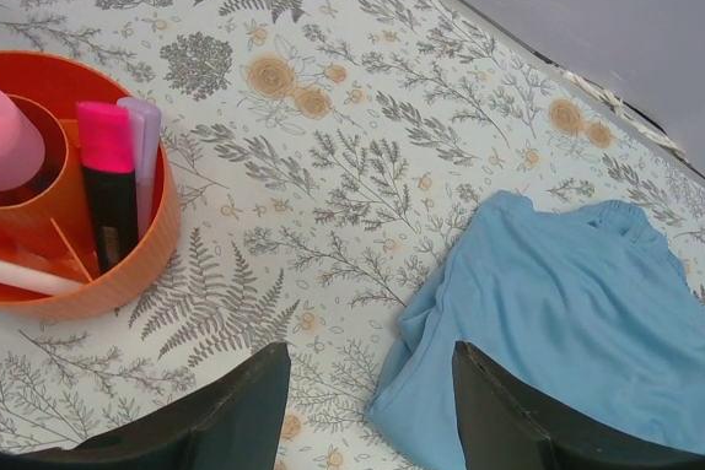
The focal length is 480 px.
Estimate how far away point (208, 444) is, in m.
0.080
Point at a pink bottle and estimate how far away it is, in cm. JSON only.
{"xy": [11, 144], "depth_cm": 21.2}
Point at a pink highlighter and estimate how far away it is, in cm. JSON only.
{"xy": [105, 123], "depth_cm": 24.7}
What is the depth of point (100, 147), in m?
0.253
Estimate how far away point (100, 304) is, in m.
0.295
